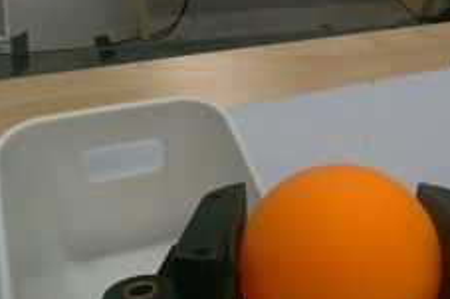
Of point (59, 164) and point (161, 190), point (161, 190) is lower.
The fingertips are 5.6 in off the table.
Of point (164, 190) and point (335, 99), point (335, 99) is lower.
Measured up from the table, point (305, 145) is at 0.0 in.
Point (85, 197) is 1.9 in above the table.
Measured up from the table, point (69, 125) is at 3.7 in.
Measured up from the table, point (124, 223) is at 0.9 in.
